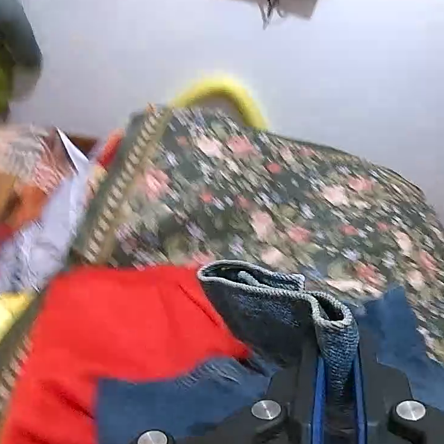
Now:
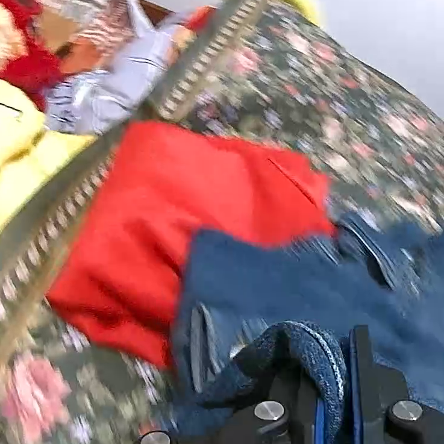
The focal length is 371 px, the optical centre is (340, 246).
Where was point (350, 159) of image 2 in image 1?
[284, 249]
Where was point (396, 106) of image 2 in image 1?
[332, 175]
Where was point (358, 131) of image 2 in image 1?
[291, 215]
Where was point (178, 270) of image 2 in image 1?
[93, 418]
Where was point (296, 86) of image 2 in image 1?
[211, 192]
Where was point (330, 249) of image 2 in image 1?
[227, 369]
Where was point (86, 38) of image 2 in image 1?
[32, 185]
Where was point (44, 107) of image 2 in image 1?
out of view
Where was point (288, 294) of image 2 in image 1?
[186, 424]
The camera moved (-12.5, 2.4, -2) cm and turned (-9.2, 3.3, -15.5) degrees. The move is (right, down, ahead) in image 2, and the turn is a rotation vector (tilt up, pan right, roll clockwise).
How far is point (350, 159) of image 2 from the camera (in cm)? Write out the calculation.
Same point in image 1: (284, 249)
Lens distortion: small
Corrected for the turn = (284, 249) rotated by (9.2, -3.3, 15.5) degrees = (271, 171)
Parallax in x = 271 − 350 = -79 px
Pixels from centre = 271 − 340 = -69 px
Depth = (focal length × move right − pixels from centre × move ahead) ÷ parallax = (371 × (-12.5) − (-69) × (-2)) ÷ (-79) = (-4637.5 − 138) ÷ (-79) = -4775.5 ÷ (-79) = 60.4 cm
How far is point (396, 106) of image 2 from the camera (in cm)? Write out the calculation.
Same point in image 1: (332, 175)
Lens distortion: too large to triangulate
Depth by eye ≈ 76.0 cm
